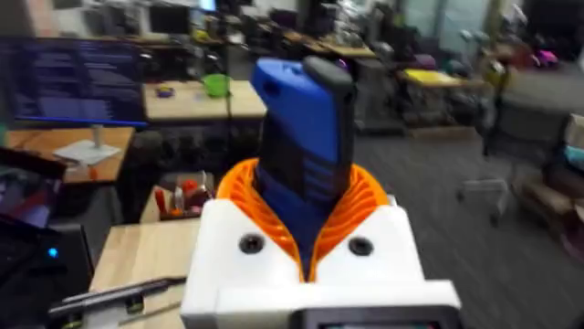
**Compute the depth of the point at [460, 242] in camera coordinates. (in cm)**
256 centimetres.

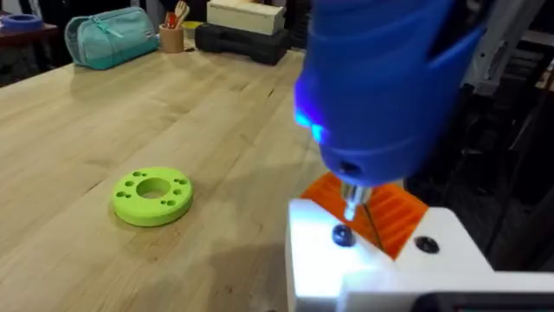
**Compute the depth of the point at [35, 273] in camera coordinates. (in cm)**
29 centimetres.

